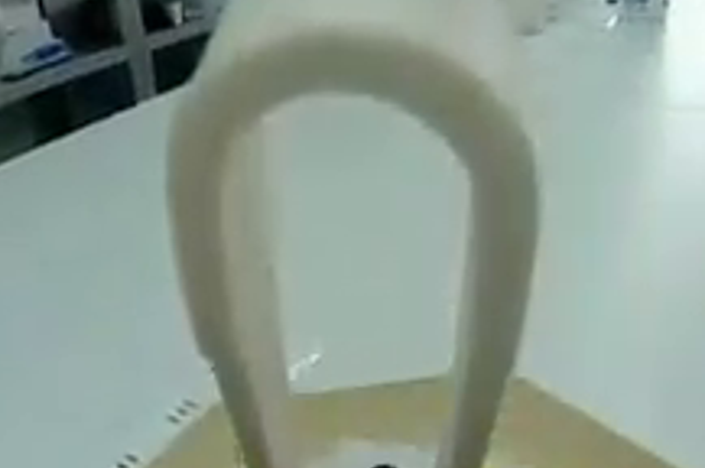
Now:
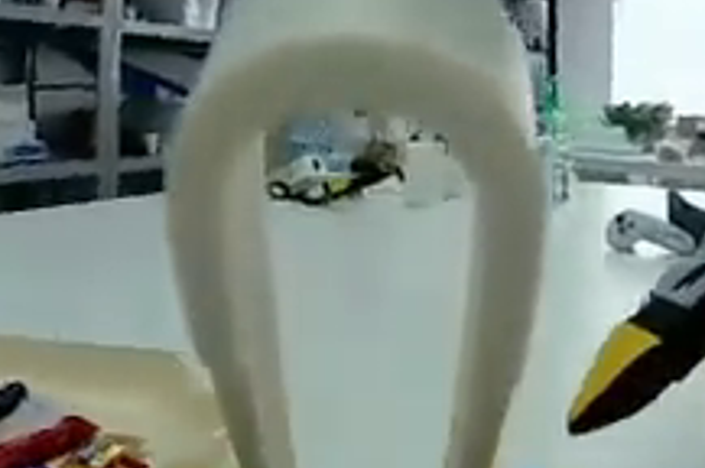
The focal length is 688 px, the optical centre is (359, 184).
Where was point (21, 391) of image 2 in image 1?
out of view
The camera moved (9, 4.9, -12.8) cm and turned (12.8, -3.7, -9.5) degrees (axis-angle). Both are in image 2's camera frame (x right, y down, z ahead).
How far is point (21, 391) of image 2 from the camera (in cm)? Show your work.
Same point in image 1: out of view, so can't triangulate
Depth by eye ≈ 31.2 cm
